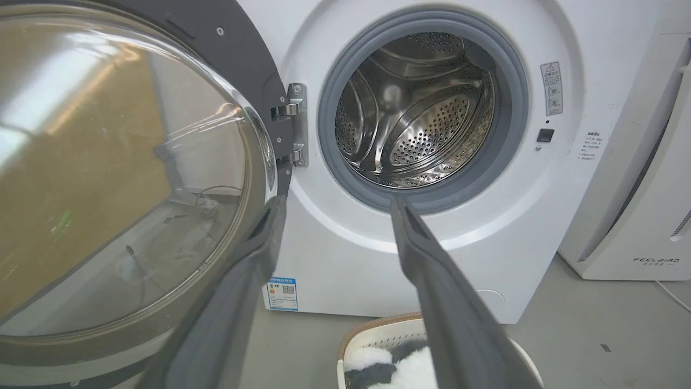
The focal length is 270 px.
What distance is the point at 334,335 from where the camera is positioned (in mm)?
613

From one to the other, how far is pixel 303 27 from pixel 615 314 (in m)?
1.01

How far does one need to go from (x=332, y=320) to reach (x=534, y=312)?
0.53 m

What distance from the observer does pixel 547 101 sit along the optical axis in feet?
1.30

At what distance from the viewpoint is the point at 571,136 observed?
40.8 centimetres

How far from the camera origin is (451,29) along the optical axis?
361 mm

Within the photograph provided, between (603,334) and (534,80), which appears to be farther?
(603,334)

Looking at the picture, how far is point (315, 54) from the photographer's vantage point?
39.7 cm

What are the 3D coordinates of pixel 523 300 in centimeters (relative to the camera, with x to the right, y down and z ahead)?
(40.4, 25.0, 56.9)

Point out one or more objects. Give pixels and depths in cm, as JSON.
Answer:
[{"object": "door", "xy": [237, 48], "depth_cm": 29.1}]

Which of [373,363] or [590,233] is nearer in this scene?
[373,363]

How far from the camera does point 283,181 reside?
0.41m

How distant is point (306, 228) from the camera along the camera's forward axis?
51.7cm

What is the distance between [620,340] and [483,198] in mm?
553

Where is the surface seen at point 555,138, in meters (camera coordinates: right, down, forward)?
(0.353, -0.081, 0.420)

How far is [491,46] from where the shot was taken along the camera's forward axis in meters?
0.37

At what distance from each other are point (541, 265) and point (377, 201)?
0.36 meters

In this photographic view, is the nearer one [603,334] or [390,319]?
[390,319]
